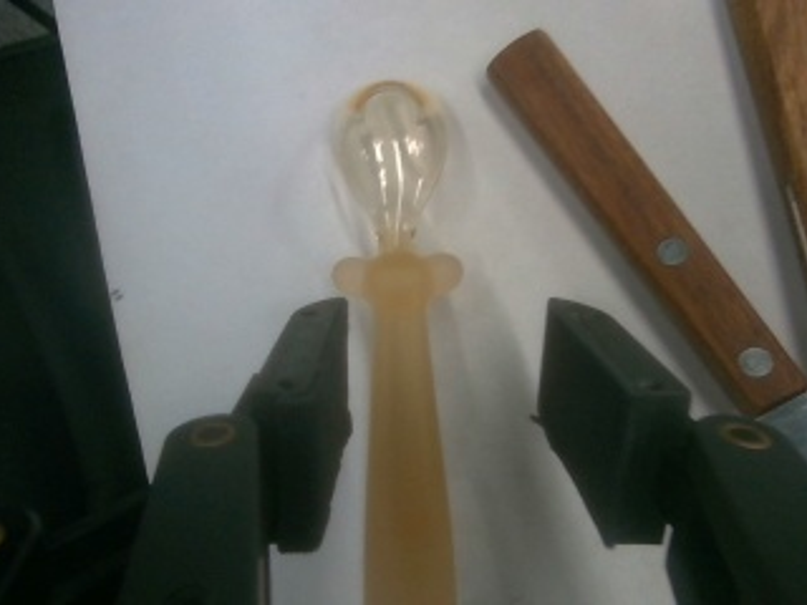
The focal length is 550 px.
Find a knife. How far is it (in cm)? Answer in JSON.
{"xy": [533, 76], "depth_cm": 12.8}
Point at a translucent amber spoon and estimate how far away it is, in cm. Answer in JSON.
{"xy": [392, 134], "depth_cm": 13.9}
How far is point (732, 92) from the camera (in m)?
0.135
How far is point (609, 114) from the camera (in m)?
0.126
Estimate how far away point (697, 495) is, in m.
0.063
